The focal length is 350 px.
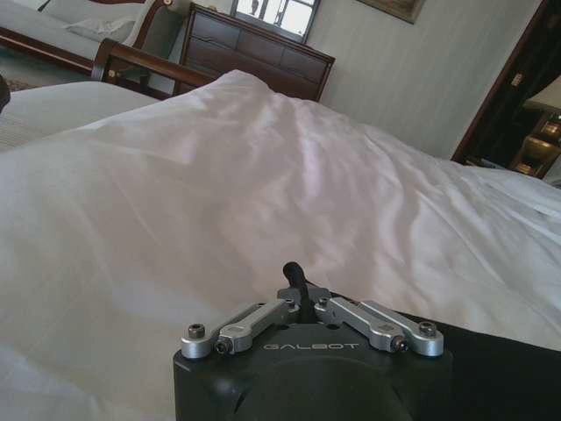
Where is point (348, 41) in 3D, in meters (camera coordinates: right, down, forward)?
(0.595, -1.553, 3.090)

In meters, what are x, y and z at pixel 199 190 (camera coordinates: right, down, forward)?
(-0.071, -0.021, 0.298)

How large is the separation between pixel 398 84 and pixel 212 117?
3.166 metres

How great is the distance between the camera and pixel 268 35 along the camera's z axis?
8.618 ft

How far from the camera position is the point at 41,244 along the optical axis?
15.3 centimetres

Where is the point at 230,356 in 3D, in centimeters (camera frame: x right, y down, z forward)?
(-1.9, 5.3, 12.8)

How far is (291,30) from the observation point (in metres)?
3.019

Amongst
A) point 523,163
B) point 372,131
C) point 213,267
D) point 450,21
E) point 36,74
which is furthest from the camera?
point 450,21

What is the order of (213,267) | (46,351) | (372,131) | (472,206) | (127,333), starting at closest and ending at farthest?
(46,351) < (127,333) < (213,267) < (472,206) < (372,131)

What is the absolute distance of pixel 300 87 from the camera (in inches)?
109.69

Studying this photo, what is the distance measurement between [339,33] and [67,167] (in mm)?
3323

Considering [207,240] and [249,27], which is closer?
[207,240]

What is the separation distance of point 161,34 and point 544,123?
108.24 inches

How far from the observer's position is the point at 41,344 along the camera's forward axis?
0.123 m

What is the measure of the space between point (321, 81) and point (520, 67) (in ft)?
6.005

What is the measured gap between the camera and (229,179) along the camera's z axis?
0.362 m

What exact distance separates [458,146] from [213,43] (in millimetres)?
2529

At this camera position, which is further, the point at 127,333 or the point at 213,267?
the point at 213,267

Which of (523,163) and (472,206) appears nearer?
(472,206)

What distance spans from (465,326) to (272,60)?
2.757 metres

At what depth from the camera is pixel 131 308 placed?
15.9cm

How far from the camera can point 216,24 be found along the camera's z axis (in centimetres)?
259.3

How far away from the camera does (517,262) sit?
1.582 ft
